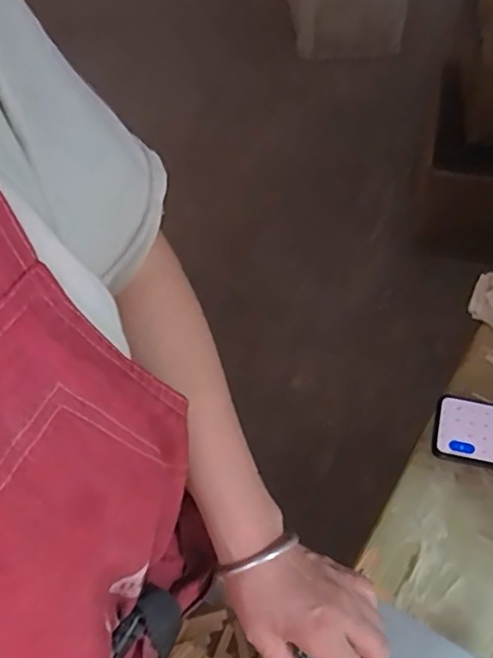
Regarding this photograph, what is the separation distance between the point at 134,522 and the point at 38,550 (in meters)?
0.045

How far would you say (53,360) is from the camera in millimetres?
230

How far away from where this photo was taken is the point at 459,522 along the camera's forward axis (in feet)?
2.162

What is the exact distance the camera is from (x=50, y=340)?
0.756 ft

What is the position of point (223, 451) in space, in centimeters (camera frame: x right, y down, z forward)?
(-1.6, 9.1, 42.4)

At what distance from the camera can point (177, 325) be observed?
1.342 feet

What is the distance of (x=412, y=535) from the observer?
2.112 ft

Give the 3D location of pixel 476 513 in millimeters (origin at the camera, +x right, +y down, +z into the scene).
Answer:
(274, 221, 663)

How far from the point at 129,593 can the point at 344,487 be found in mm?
1391

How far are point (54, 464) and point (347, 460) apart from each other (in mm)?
1520

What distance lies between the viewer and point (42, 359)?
0.226 meters

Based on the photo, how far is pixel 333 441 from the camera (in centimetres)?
170.9

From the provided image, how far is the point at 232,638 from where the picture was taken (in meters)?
0.634

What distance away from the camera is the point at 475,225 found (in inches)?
71.39

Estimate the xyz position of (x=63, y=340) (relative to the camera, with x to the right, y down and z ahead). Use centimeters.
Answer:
(-6.8, 0.7, 23.6)

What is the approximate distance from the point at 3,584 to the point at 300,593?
0.248 m
